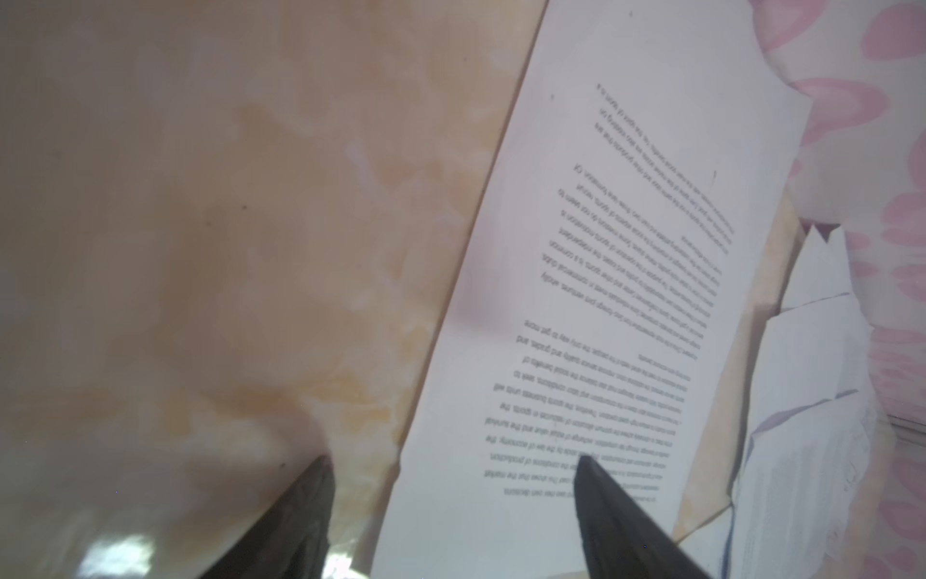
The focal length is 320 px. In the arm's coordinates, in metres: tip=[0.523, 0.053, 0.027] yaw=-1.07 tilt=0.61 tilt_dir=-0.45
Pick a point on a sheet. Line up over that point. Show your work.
Sheet: pixel (638, 179)
Spot straight below the gripper: (422, 443)
Error right in the image ≈ 0.108 m
Error up in the image ≈ 0.089 m
Image right, in the arm's axes = (cos(yaw), sin(yaw)) = (cos(-1.07), sin(-1.07)) = (0.480, -0.877)
Image up, in the arm's axes = (-sin(yaw), cos(yaw)) = (0.877, 0.480)
Move = error right × image right + error up × image up = 0.108 × (0.480, -0.877) + 0.089 × (0.877, 0.480) = (0.130, -0.052) m
Goal = tip + move = (0.523, 0.053) + (0.130, -0.052) = (0.653, 0.001) m
Length of the move = √(0.130² + (-0.052)²) = 0.140 m
Lined up to begin with (within 0.02 m)? 0.140 ≥ 0.02, so no
